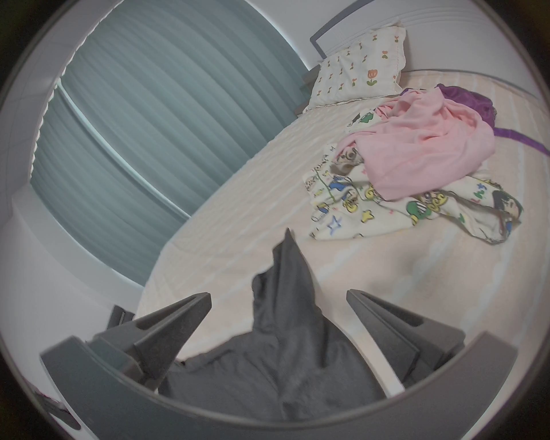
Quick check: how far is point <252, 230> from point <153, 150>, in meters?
1.34 meters.
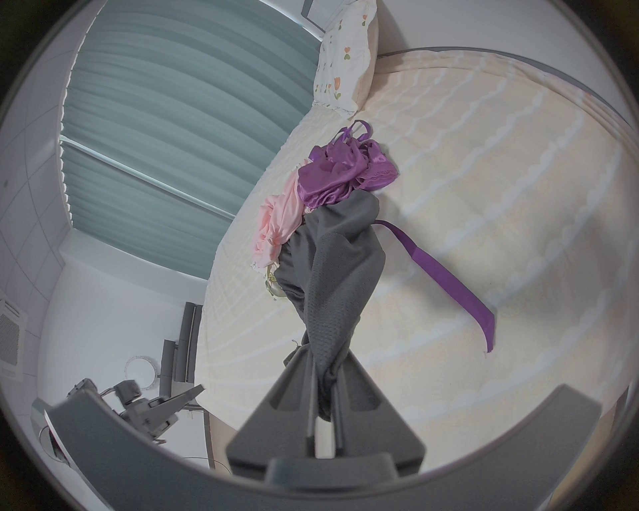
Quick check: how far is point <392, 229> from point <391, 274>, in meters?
0.07 meters.
